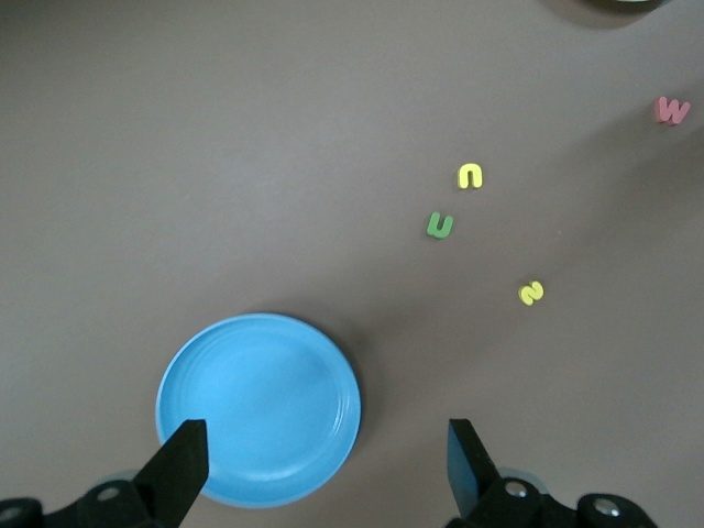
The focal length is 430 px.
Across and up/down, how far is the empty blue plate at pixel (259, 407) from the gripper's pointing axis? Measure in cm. left 9 cm / down 10 cm
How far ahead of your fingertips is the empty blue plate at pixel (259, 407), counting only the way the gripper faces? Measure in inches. 10 in
